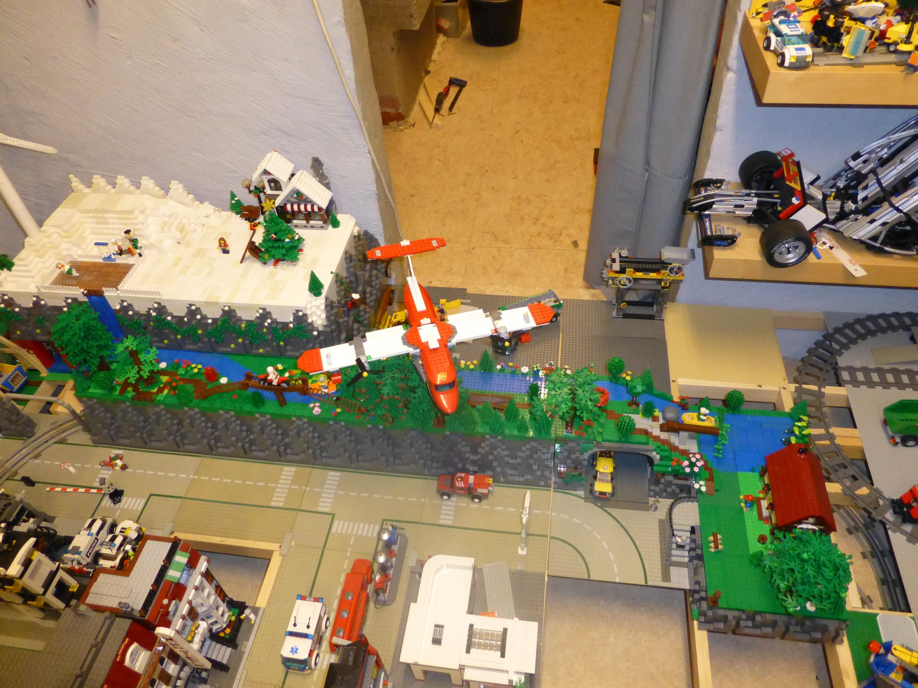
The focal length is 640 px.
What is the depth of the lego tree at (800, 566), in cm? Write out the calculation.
Endpoints: (749, 561), (849, 561)
True size ≈ 16.3 cm
Size in the image = 849 - 749 = 100 px
Depth = focal length × true size / size in the image = 640 × 16.3 / 100 = 104.3 cm
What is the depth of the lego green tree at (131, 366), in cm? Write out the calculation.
Endpoints: (130, 335), (131, 382)
True size ≈ 9.8 cm
Size in the image = √((131 - 130)² + (382 - 335)²) = 47 px
Depth = focal length × true size / size in the image = 640 × 9.8 / 47 = 133.4 cm
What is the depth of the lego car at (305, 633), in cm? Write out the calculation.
Endpoints: (316, 597), (295, 670)
True size ≈ 13.3 cm
Size in the image = √((316 - 295)² + (670 - 597)²) = 76 px
Depth = focal length × true size / size in the image = 640 × 13.3 / 76 = 112.0 cm
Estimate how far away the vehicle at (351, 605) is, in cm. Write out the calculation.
Endpoints: (357, 558), (333, 651)
True size ≈ 17.4 cm
Size in the image = √((357 - 333)² + (651 - 558)²) = 96 px
Depth = focal length × true size / size in the image = 640 × 17.4 / 96 = 116.0 cm
